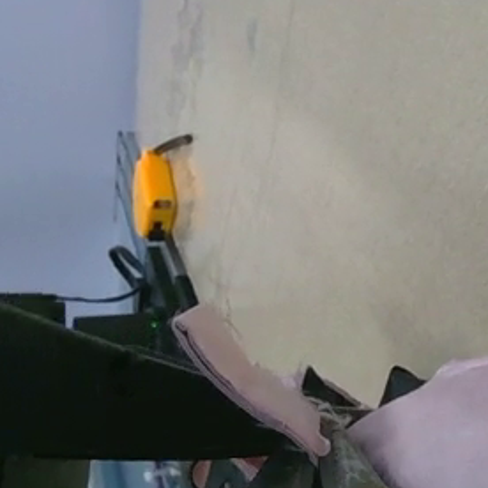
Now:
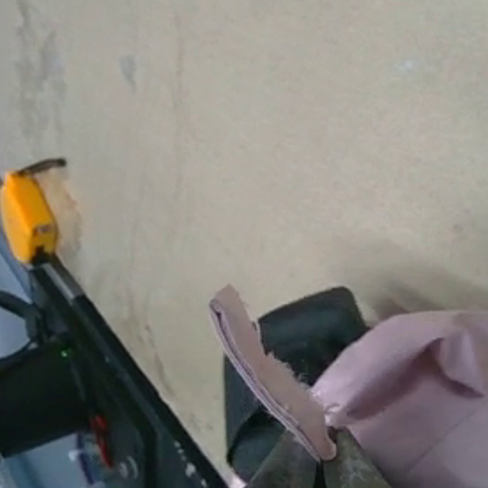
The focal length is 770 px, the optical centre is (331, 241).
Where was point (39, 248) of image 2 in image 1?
[158, 224]
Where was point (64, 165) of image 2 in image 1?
[191, 141]
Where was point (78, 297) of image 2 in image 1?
[180, 276]
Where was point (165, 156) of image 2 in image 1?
[266, 118]
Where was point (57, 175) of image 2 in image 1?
[184, 153]
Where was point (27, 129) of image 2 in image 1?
[170, 110]
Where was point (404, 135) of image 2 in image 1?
[464, 54]
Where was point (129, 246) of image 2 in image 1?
[226, 217]
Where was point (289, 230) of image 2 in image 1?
[353, 179]
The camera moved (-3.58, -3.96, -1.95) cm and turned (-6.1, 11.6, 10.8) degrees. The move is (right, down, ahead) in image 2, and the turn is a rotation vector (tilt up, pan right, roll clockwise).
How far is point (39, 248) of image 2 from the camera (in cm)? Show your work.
Same point in image 1: (158, 224)
Lens distortion: small
Corrected for the turn = (158, 224) rotated by (6.1, -11.6, -10.8) degrees = (-25, 188)
Shift in x = -25 − 39 = -64 px
Pixels from centre = -25 − 331 = -356 px
Depth = (focal length × move right − pixels from centre × move ahead) / shift = (770 × (-3.58) − (-356) × (-1.95)) / (-64) = (-2756.6 − 694.2) / (-64) = -3450.8 / (-64) = 53.9 cm
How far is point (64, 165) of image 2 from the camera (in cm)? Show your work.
Same point in image 1: (191, 141)
Lens distortion: small
Corrected for the turn = (191, 141) rotated by (6.1, -11.6, -10.8) degrees = (-8, 93)
Shift in x = -8 − 64 = -72 px
Pixels from centre = -8 − 331 = -339 px
Depth = (focal length × move right − pixels from centre × move ahead) / shift = (770 × (-3.58) − (-339) × (-1.95)) / (-72) = (-2756.6 − 661.05) / (-72) = -3417.65 / (-72) = 47.5 cm
